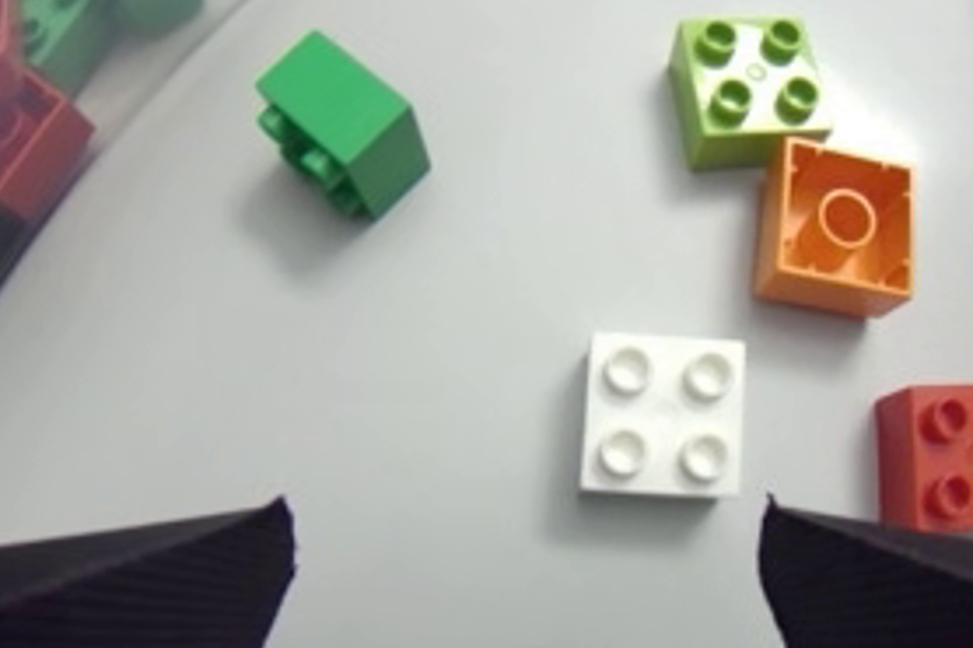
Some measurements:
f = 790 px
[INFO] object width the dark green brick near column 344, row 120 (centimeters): 2.5
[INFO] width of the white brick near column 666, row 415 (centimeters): 3.2
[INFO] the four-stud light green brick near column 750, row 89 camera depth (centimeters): 16.6
